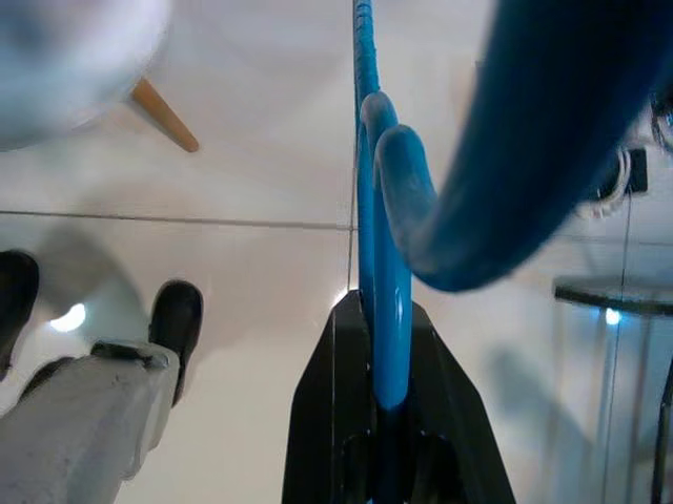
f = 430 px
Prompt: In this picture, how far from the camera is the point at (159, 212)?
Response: 61.9 cm

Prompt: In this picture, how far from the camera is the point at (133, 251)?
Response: 61.4 cm

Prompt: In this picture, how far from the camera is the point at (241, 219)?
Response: 64.7 cm

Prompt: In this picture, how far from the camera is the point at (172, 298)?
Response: 61.0 cm

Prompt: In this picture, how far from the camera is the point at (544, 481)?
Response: 84.6 cm

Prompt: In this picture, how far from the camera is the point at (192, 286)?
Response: 63.4 cm

